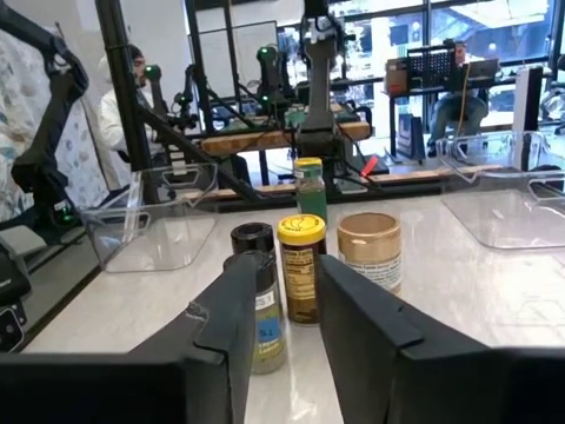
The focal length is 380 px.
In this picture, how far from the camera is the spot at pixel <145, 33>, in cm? 359.9
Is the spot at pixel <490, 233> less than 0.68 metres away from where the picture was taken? yes
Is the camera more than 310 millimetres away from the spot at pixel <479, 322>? yes
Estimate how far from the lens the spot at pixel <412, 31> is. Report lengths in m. 3.911
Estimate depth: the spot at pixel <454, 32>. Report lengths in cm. 386.6
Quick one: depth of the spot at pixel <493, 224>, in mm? 525
